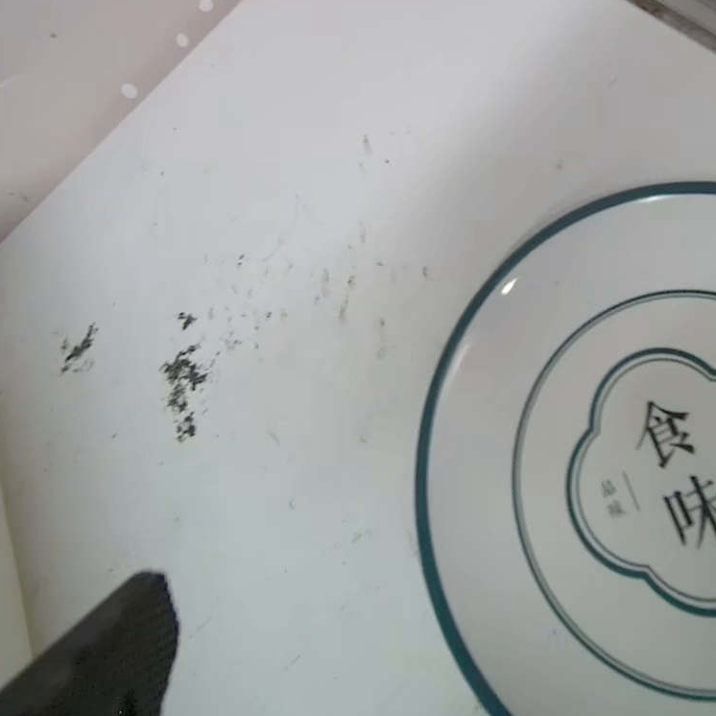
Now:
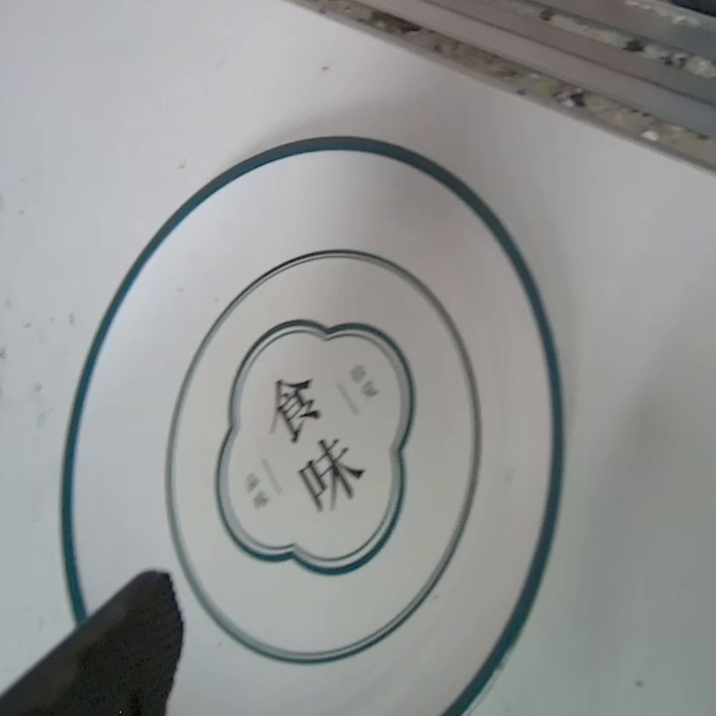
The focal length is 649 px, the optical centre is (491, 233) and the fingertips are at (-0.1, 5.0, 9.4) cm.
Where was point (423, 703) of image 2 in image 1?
out of view
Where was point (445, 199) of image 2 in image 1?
out of view
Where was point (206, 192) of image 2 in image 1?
[609, 202]
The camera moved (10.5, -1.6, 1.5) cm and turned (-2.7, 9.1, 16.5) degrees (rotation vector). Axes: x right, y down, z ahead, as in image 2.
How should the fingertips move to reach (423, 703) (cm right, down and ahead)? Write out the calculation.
Match in image 1: out of view, so can't triangulate
Depth by eye ≈ 17.9 cm
Right of the camera ≈ -1.9 cm
Down from the camera ≈ 12.2 cm
From the fingertips = (right, down, depth) - fingertips = (-1.9, 12.2, 17.9) - (-0.1, 5.0, 9.4) = (-1.8, 7.2, 8.5) cm
Between the fingers? no
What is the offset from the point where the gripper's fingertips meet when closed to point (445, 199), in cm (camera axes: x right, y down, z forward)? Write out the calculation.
Match in image 1: out of view, so can't triangulate
Depth by eye ≈ 22.0 cm
Right of the camera = (x - centre x) × depth / focal length = (445 - 491) × 22.0 / 649 = -1.6 cm
Down from the camera = (y - centre y) × depth / focal length = (199 - 233) × 22.0 / 649 = -1.2 cm
From the fingertips = (right, down, depth) - fingertips = (-1.6, -1.2, 22.0) - (-0.1, 5.0, 9.4) = (-1.5, -6.2, 12.6) cm
Between the fingers? no
